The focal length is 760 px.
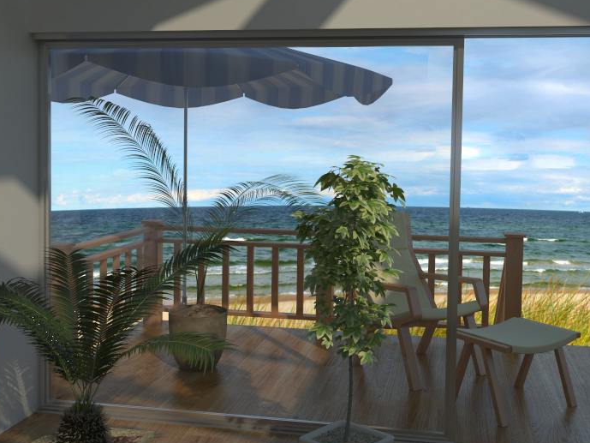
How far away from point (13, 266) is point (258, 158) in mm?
1344

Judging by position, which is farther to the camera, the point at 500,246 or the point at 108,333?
the point at 500,246

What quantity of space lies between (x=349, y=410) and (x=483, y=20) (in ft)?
5.99

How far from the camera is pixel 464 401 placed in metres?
4.36

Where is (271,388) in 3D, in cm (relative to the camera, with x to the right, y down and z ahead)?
(-12, 85, 393)

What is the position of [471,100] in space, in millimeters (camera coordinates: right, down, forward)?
(2318, -1585, 9841)

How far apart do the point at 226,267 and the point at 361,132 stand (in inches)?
38.5

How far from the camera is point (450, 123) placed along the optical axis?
11.8ft

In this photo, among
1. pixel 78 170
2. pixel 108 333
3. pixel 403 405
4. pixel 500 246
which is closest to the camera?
pixel 108 333

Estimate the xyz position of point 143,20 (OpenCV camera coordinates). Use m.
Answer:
(-0.75, -1.00, 3.75)

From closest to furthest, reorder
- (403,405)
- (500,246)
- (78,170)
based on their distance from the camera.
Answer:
(403,405), (78,170), (500,246)

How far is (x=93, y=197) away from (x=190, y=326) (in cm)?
85

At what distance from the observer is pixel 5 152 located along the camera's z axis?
3762 mm

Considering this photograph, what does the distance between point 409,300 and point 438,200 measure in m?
0.51

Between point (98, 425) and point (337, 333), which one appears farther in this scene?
point (337, 333)

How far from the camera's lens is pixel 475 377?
4.81 meters

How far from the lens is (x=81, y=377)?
3006mm

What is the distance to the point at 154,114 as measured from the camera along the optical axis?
3919mm

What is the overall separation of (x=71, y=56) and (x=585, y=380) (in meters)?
3.60

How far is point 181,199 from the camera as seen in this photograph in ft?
12.9

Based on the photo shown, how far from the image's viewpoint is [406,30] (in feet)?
11.6

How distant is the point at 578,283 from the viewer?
386 inches

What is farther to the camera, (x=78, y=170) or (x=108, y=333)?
(x=78, y=170)
